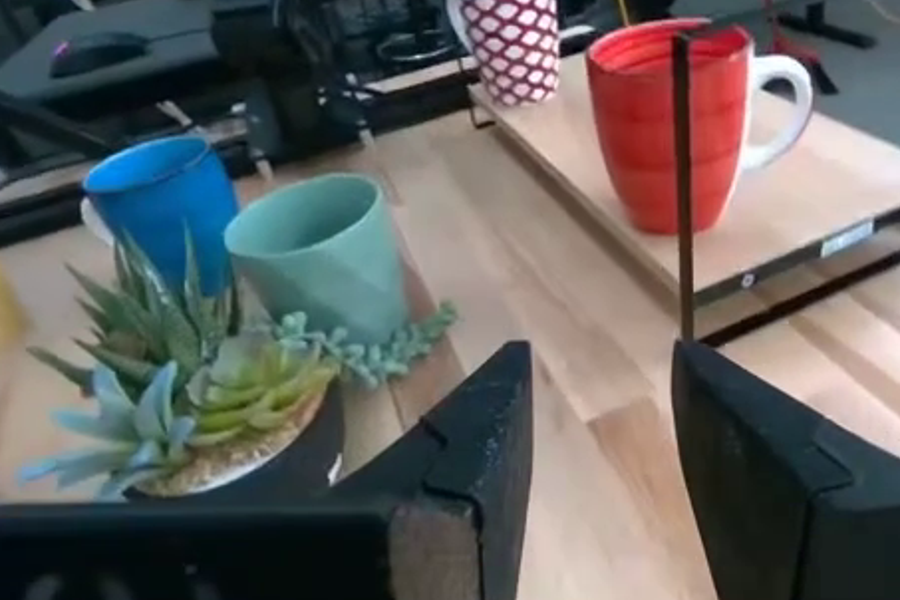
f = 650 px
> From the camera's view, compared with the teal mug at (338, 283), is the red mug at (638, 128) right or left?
right
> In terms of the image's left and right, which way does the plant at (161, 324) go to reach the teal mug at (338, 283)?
right
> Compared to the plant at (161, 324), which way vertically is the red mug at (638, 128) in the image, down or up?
up
